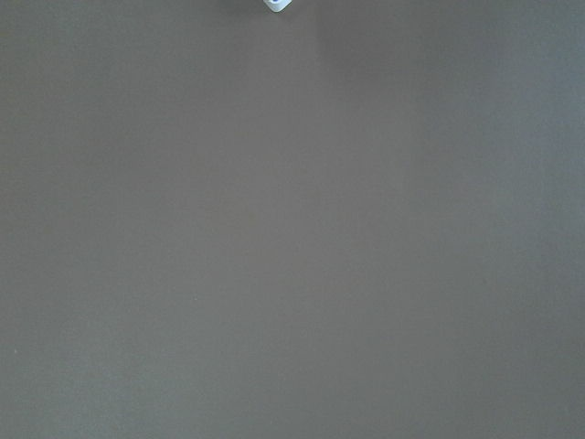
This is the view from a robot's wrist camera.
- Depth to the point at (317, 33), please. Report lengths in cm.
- The point at (317, 33) appears at a camera distance of 29.0 cm.
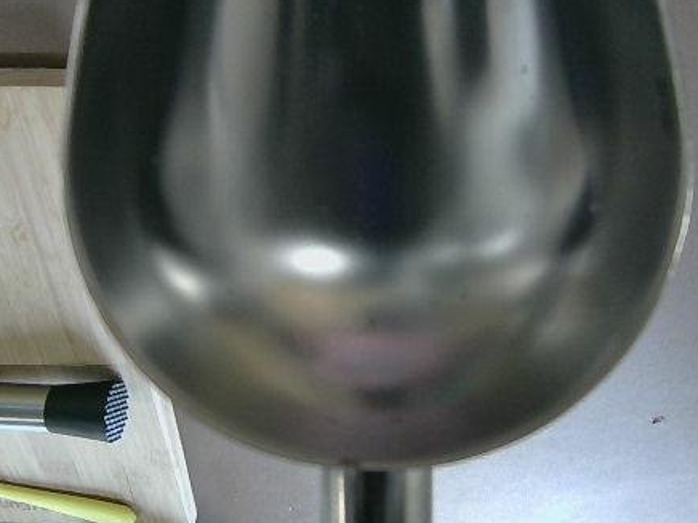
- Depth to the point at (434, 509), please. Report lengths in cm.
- The point at (434, 509) appears at a camera distance of 48.5 cm.
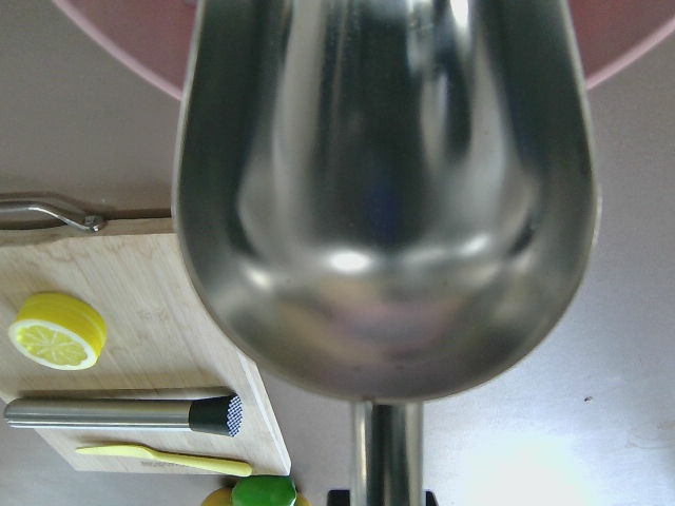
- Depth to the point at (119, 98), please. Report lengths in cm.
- The point at (119, 98) appears at a camera distance of 24.9 cm.
